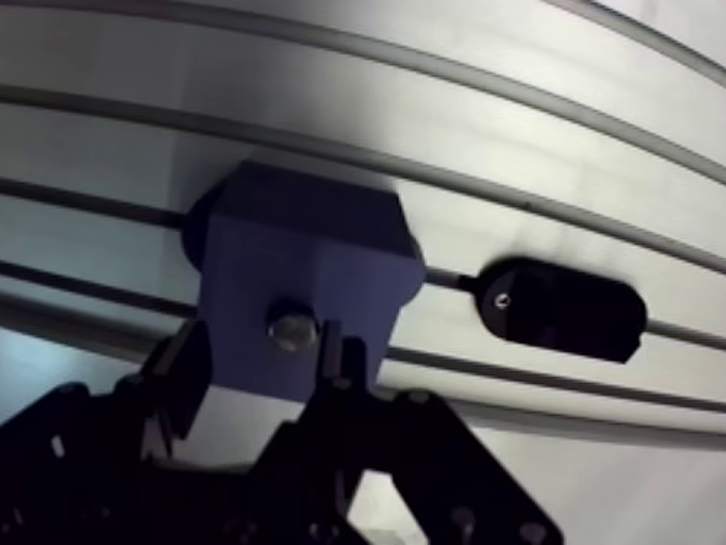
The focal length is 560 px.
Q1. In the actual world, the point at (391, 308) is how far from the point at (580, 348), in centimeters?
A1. 11.4

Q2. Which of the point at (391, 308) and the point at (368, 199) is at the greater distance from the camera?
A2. point at (368, 199)

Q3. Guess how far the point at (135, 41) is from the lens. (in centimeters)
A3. 22.0

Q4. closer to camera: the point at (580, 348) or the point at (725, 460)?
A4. point at (580, 348)

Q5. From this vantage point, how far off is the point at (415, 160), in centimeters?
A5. 25.2

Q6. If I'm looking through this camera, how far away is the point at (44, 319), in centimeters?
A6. 28.1

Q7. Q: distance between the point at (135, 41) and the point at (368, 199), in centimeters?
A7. 13.0

